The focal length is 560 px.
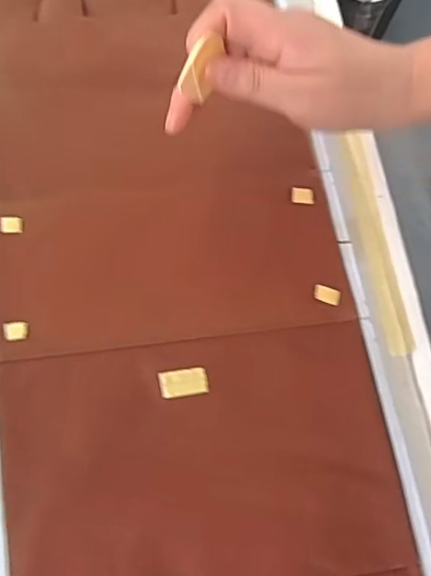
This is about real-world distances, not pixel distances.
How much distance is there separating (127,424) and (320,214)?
0.20 meters

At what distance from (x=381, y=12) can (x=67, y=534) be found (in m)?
0.79

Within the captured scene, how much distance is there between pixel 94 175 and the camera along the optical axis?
388 mm

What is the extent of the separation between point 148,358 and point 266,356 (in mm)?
75

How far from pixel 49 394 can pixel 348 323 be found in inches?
7.71

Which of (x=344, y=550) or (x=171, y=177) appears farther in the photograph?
(x=171, y=177)

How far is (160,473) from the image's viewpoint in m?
0.33

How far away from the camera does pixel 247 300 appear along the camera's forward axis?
0.38m

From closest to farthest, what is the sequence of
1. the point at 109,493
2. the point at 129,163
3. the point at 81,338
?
the point at 109,493
the point at 81,338
the point at 129,163

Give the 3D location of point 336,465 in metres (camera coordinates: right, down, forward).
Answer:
(0.070, 0.105, 0.346)

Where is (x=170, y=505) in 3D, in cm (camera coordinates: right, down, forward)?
(-2.7, 12.4, 32.3)

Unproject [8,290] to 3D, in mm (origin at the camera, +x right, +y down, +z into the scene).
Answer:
(-135, 1, 354)

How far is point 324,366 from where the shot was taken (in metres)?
0.37

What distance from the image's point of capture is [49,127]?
0.40 meters

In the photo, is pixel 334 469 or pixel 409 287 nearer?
pixel 334 469

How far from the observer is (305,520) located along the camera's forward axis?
1.082 ft

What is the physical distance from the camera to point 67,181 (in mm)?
382

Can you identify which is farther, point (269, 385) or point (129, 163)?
point (129, 163)

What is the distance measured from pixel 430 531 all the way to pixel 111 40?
1.297 feet

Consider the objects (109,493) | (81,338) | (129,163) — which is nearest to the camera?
(109,493)

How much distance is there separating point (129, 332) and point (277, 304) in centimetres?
9.9

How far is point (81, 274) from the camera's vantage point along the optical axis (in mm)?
364

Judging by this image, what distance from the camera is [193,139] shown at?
40.4 cm
